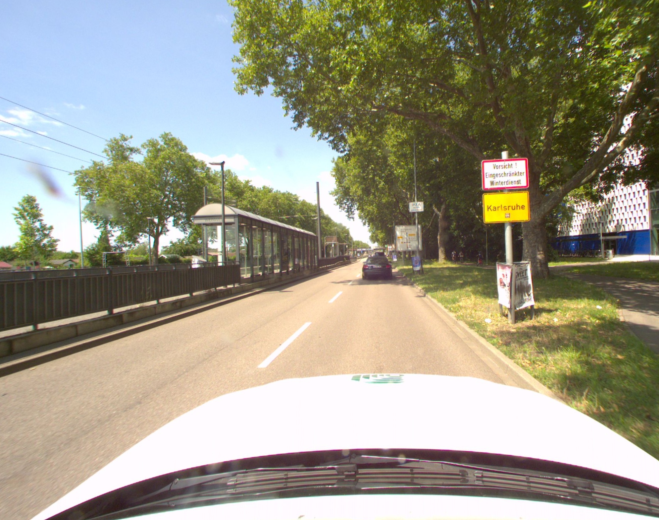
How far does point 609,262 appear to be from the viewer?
27.6m

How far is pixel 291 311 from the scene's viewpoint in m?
9.65

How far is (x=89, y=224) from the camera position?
47.8 m

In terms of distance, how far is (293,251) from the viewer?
2168cm

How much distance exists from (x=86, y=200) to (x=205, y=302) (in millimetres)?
44475

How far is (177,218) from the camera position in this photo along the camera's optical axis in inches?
2053

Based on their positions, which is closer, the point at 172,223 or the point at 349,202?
the point at 349,202

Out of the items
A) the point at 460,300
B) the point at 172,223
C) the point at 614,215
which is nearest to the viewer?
the point at 460,300

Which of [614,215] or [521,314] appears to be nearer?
[521,314]

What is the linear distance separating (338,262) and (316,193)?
1229cm

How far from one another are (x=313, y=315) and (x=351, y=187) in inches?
1463

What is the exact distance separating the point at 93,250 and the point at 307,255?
3398 centimetres

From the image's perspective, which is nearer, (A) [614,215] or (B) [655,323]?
(B) [655,323]

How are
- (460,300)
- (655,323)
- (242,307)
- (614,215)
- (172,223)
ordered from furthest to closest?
(172,223) > (614,215) > (242,307) > (460,300) > (655,323)

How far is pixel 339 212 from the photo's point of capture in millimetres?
50869

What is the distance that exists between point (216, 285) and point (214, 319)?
315 cm

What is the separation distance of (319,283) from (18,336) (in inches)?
527

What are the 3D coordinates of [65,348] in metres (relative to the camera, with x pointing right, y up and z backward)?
(-4.22, -1.42, -5.99)

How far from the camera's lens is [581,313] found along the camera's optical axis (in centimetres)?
670

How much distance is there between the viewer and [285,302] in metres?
11.4

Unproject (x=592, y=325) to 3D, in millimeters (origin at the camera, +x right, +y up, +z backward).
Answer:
(4960, -1236, -5544)

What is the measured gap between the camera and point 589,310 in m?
6.81

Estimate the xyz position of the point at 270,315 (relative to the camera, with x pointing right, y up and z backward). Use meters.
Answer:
(-1.49, -1.45, -9.06)
